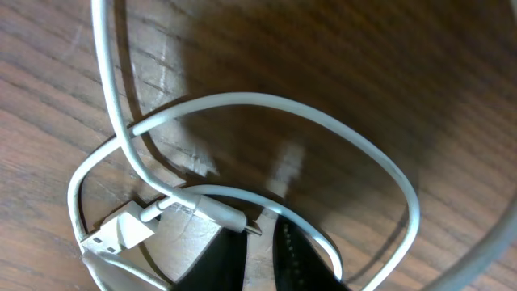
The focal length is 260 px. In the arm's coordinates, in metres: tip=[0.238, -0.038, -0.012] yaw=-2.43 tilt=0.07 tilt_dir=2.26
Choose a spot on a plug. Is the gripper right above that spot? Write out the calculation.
Plug: at (124, 230)
Going straight down, the gripper lands at: (257, 238)
Error right in the picture ~ -0.047 m
Error up in the picture ~ 0.005 m
Picture right, in the arm's axes = (cos(yaw), sin(yaw)) = (cos(-2.43), sin(-2.43)) = (-0.757, -0.653)
Picture up, in the arm's axes = (-sin(yaw), cos(yaw)) = (0.653, -0.757)
Move = error right * picture right + error up * picture up = -0.047 * (-0.757, -0.653) + 0.005 * (0.653, -0.757) = (0.039, 0.027) m
Goal = tip + move = (0.238, -0.038) + (0.039, 0.027) = (0.277, -0.011) m
Distance to move = sqrt(0.039**2 + 0.027**2) = 0.047 m
Lined up (within 0.02 m)? 0.047 >= 0.02, so no
